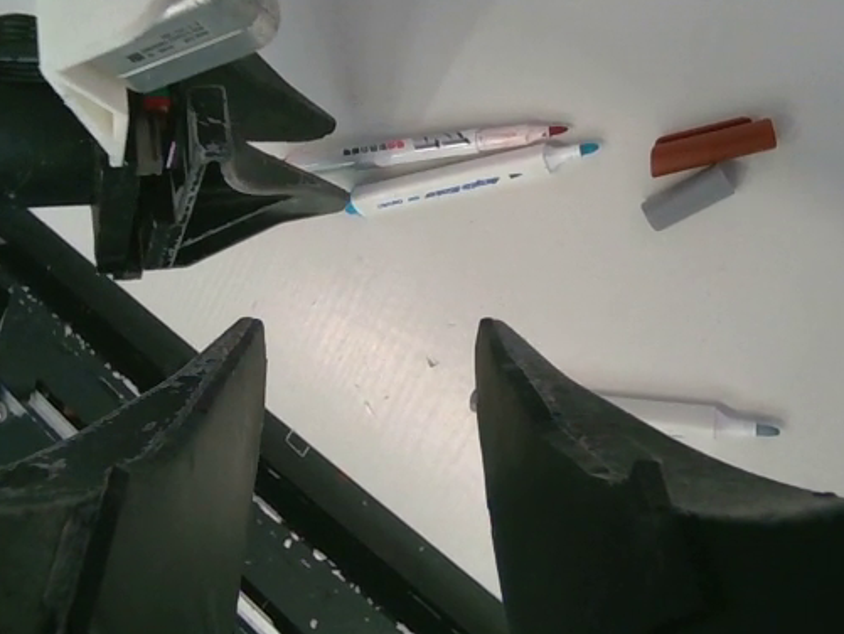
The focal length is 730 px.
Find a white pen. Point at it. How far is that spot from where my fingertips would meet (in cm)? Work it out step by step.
Where the fingertips would meet: at (370, 331), depth ≈ 14.9 cm
White pen: at (499, 171), depth ≈ 29.2 cm
Ahead = object depth − fingertip depth = 29.2 − 14.9 = 14.3 cm
Right of the fingertips ≈ 5.0 cm
Down from the fingertips ≈ -4.8 cm
Total distance = √(ahead² + right² + down²) = √(14.3² + 5.0² + (-4.8)²) = 15.9 cm
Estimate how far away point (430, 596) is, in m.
0.320
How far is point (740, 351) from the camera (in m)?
0.260
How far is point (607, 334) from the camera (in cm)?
28.1
